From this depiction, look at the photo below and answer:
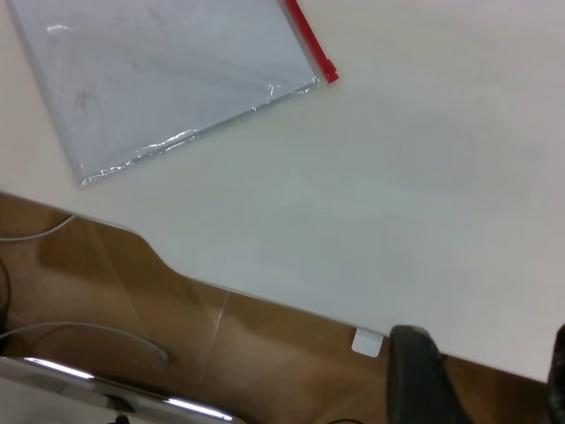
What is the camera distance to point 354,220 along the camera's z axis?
0.44m

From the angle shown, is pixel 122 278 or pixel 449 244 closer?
pixel 449 244

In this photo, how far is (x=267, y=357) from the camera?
1174 millimetres

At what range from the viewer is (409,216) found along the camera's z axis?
0.44 metres

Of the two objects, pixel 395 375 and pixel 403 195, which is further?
pixel 403 195

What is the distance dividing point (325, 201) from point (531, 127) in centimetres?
18.5

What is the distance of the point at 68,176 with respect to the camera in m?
0.45

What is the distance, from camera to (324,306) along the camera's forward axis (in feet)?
1.41

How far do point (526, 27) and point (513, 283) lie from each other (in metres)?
0.23

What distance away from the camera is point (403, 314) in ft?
1.40

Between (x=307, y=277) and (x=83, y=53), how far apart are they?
0.28 meters

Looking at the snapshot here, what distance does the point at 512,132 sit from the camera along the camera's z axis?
17.99 inches

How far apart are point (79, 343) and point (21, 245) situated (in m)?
0.26

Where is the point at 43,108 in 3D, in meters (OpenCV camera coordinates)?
(-0.200, -0.093, 0.464)

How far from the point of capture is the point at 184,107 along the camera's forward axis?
18.23 inches

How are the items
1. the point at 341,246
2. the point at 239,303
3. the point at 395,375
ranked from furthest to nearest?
the point at 239,303 > the point at 341,246 > the point at 395,375

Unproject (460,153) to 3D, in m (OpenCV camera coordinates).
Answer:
(0.153, -0.053, 0.454)

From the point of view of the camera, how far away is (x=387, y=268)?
43.5 cm

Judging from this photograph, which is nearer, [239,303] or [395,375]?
[395,375]

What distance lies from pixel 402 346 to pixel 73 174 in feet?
1.30

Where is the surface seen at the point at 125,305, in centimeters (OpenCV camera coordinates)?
(-33.8, 19.8, 120.2)

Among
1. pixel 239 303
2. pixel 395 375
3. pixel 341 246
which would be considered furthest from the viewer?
pixel 239 303

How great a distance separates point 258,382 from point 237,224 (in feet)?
2.64
